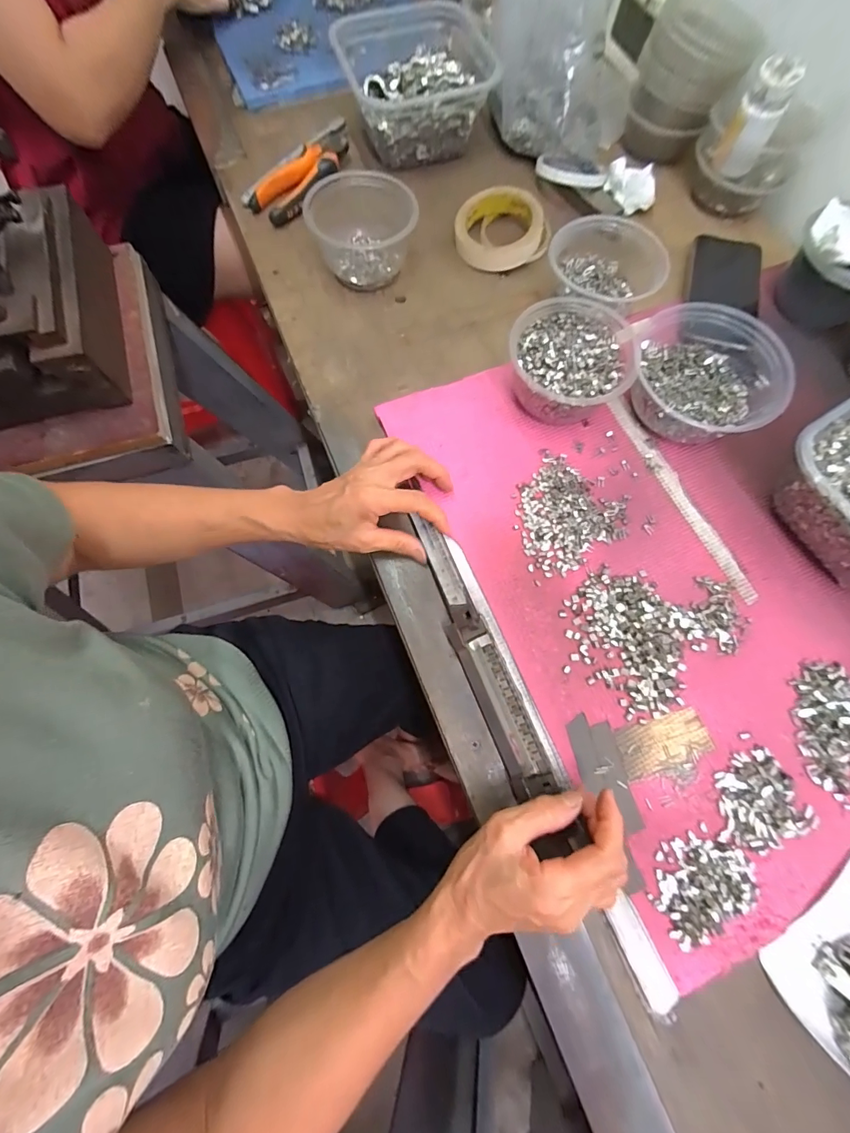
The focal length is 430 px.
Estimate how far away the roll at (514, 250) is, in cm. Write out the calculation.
Endpoints: (454, 229), (548, 230)
Physical size: about 10.9 cm
Apparent size = sqrt((548 - 454)^2 + (230 - 229)^2) = 94 px
Depth = focal length * physical size / apparent size = 430 * 10.9 / 94 = 49.9 cm
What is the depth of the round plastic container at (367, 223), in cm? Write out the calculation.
Endpoints: (360, 170), (360, 291)
Physical size: about 13.4 cm
Apparent size = 291 - 170 = 121 px
Depth = focal length * physical size / apparent size = 430 * 13.4 / 121 = 47.6 cm
